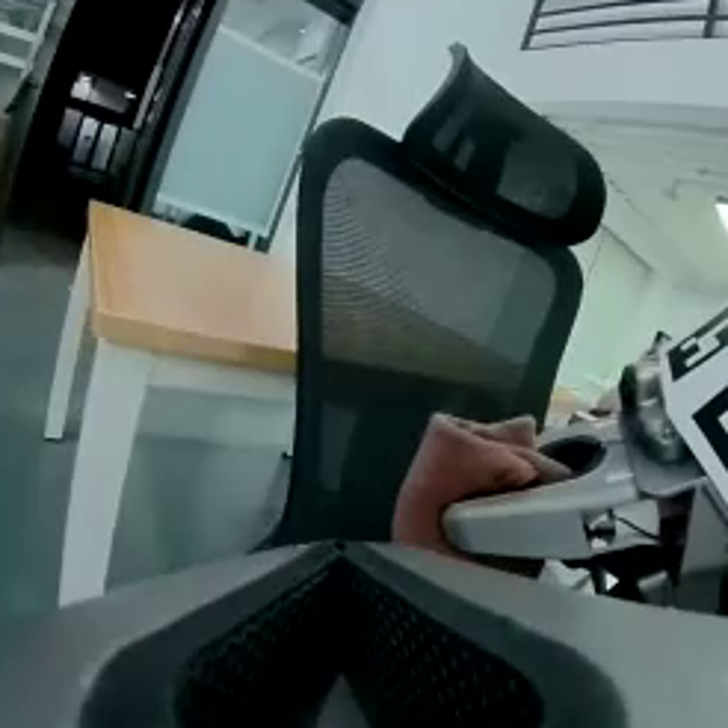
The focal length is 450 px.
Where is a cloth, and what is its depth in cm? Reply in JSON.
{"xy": [474, 469], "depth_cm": 21.6}
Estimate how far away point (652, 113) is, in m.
2.320
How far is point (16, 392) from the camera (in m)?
1.369
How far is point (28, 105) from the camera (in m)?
2.105
